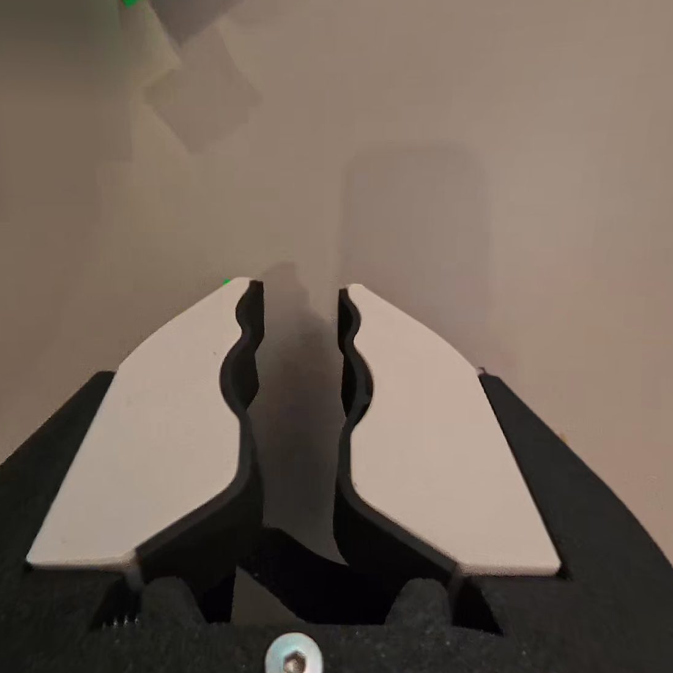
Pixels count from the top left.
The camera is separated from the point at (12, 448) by 6 in.
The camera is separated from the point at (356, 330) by 4 in.
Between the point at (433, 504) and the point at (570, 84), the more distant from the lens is the point at (570, 84).
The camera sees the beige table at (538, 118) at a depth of 7 in.
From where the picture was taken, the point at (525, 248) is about 7 in away.
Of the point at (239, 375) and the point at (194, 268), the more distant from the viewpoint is the point at (194, 268).
